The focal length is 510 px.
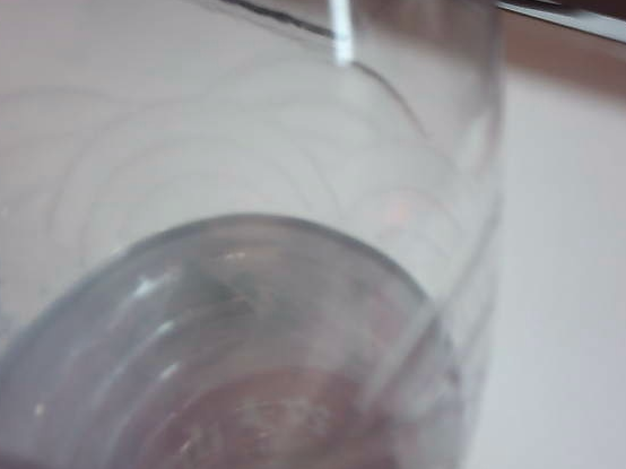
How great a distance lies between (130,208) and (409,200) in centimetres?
22.1

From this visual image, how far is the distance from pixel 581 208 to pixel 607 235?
2.0 centimetres

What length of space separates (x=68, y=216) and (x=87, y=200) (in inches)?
0.72

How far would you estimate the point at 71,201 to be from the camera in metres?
0.39

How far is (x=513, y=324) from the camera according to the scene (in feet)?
0.73

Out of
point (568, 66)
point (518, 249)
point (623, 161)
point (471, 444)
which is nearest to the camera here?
point (471, 444)

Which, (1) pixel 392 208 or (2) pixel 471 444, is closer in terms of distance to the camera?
(2) pixel 471 444

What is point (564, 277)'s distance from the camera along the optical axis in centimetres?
24.3

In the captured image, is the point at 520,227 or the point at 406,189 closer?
the point at 520,227

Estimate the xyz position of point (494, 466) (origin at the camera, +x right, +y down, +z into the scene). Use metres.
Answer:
(0.064, 0.081, 0.183)

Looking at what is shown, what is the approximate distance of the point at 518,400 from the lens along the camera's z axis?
200mm

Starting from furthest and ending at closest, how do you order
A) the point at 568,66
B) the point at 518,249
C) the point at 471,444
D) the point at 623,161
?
1. the point at 568,66
2. the point at 623,161
3. the point at 518,249
4. the point at 471,444

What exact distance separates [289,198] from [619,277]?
0.24m

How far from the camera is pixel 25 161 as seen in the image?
1.335 feet

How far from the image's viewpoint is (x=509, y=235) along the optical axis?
0.855 ft

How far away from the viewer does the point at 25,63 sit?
455 millimetres

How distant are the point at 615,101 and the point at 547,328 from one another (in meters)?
0.21

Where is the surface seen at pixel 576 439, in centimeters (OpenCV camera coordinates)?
(9.7, 7.5, 19.0)

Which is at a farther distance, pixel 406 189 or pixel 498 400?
pixel 406 189

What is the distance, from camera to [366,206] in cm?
41.7

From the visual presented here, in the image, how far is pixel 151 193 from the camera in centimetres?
40.1

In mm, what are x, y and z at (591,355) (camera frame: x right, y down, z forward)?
(116, 50, 215)

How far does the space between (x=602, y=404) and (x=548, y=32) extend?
1.072 feet
